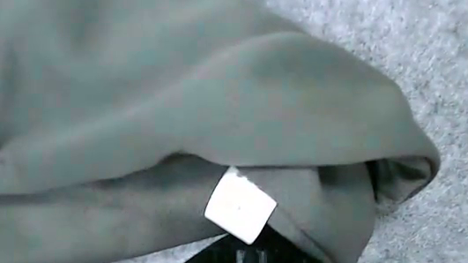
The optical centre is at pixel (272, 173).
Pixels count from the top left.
**With axes x right, y down, z forward, give the vector in meters that goes from the camera to the white tag.**
(-0.011, 0.011, 0.136)

